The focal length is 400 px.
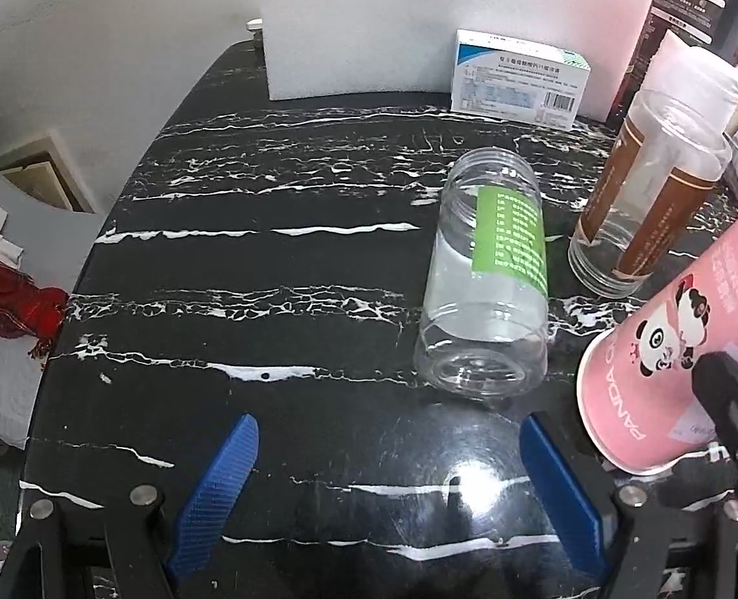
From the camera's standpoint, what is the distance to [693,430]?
11.4 centimetres

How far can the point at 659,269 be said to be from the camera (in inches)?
9.10

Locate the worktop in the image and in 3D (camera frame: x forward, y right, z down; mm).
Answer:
(282,251), at (243, -54, -30)

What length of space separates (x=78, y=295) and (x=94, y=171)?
65.5 centimetres

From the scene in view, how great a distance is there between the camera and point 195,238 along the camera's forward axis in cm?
25.1

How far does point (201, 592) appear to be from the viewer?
135 millimetres

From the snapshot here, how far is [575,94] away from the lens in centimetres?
28.7

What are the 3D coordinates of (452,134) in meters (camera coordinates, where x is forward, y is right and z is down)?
(0.312, 0.070, -0.142)

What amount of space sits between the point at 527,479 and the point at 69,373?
27.1 centimetres

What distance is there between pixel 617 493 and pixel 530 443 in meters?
0.036

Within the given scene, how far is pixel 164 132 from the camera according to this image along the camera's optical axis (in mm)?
334

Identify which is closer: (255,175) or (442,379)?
(442,379)

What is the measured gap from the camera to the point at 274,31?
0.969 ft

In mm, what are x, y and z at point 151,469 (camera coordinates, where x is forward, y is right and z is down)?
(168, -113, 87)

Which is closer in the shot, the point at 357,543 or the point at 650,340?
the point at 650,340

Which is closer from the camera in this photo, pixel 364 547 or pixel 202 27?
pixel 364 547

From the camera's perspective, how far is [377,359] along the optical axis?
0.660 ft
